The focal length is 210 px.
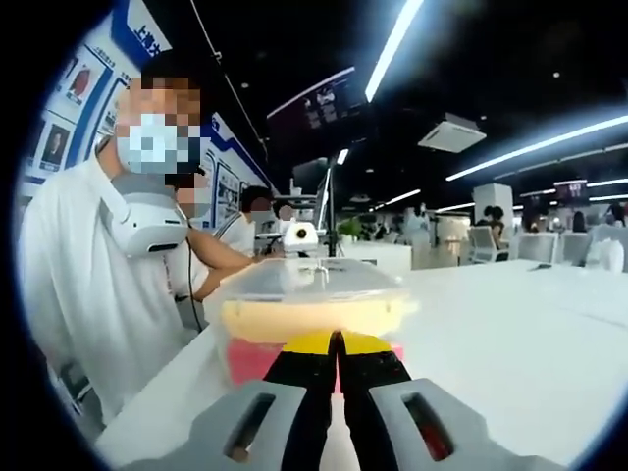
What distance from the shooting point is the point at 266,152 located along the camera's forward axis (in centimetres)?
400.5

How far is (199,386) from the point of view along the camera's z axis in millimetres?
123

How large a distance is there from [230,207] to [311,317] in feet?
10.52

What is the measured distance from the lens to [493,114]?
2.10 metres

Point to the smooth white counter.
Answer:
[510,343]

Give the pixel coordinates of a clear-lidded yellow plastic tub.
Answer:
(310, 300)

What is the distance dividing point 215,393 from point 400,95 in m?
3.19

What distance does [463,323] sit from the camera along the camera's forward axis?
0.842 ft

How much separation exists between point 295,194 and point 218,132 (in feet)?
8.64

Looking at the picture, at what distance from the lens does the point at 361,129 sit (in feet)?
2.53

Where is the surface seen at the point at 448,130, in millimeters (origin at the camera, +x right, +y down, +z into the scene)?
(1808, -1758, 2617)

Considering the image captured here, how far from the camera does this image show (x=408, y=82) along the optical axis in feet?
6.50

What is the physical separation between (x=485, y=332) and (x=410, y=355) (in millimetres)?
125

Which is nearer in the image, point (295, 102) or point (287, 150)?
point (295, 102)

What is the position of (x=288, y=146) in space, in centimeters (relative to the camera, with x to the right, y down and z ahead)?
(-24.4, -50.8, 102.9)

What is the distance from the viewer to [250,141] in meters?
3.38

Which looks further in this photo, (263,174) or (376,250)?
(263,174)

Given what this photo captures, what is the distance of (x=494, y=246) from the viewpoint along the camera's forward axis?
2081 millimetres

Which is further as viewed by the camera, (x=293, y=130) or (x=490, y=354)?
(x=293, y=130)
